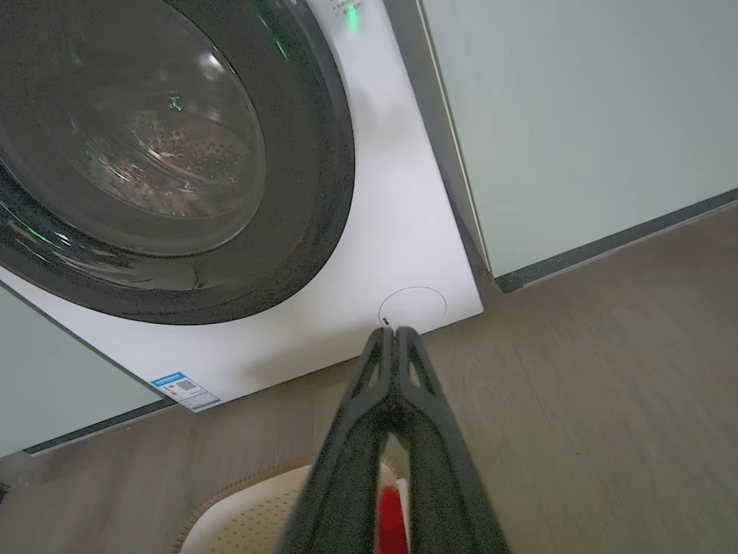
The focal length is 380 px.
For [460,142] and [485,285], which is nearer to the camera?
[460,142]

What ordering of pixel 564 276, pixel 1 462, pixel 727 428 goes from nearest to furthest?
1. pixel 727 428
2. pixel 564 276
3. pixel 1 462

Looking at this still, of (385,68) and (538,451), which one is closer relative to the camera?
(385,68)

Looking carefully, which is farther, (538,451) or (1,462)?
(1,462)

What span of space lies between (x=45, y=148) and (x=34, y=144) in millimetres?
11

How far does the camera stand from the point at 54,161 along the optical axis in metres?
0.445

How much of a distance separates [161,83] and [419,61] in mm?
274

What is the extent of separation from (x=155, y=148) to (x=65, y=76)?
0.336 feet

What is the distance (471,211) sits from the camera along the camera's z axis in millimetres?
524

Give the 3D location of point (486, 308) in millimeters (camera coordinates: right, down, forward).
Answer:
(210, 58, 669)

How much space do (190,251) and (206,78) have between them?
22.2cm

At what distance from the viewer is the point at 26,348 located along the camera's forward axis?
2.082ft

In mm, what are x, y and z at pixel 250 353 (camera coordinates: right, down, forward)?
(-201, 131, 659)

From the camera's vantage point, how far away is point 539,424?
49.7cm

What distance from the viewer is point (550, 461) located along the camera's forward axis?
0.459 m

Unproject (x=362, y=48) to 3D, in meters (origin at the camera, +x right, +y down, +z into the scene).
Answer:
(-0.007, -0.235, 0.387)

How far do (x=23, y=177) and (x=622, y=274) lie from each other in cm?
85.1

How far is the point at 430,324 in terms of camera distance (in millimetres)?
649

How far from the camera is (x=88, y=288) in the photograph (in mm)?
519

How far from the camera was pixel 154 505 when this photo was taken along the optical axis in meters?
0.682

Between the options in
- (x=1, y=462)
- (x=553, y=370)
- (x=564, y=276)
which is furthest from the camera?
(x=1, y=462)

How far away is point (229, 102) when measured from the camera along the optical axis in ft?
1.348

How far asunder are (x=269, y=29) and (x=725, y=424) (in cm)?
64.4
